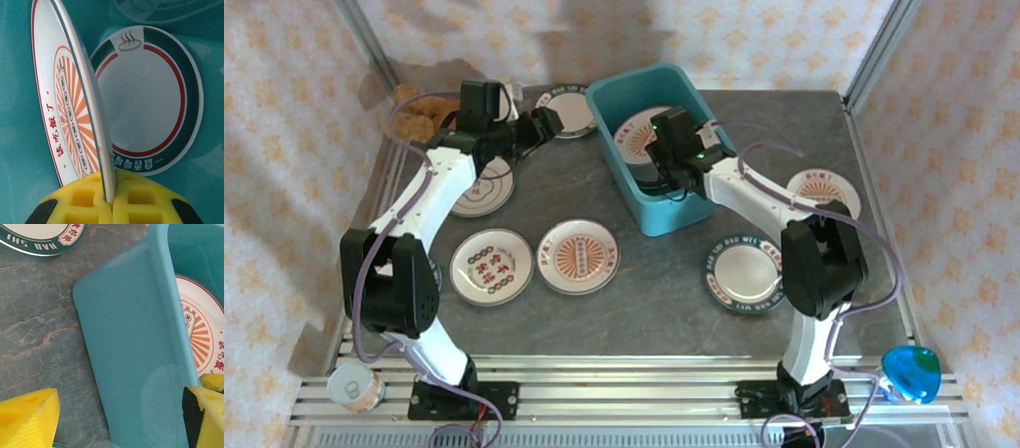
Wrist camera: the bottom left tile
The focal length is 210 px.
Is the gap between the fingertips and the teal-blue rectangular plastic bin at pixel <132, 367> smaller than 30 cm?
Yep.

